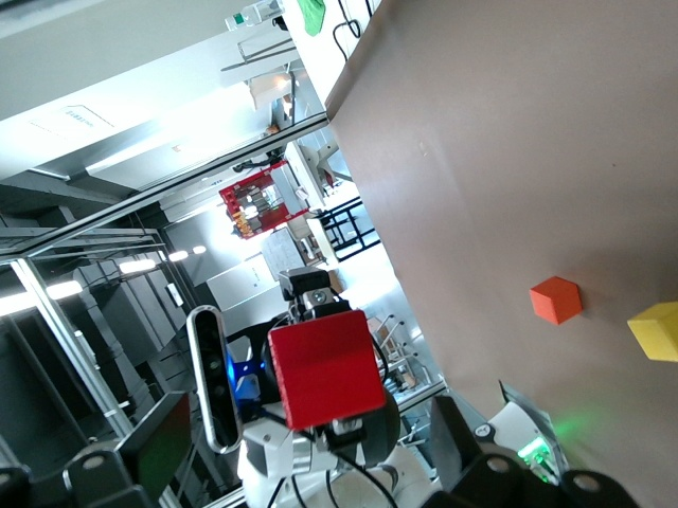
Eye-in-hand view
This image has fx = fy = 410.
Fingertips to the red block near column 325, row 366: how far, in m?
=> 0.047
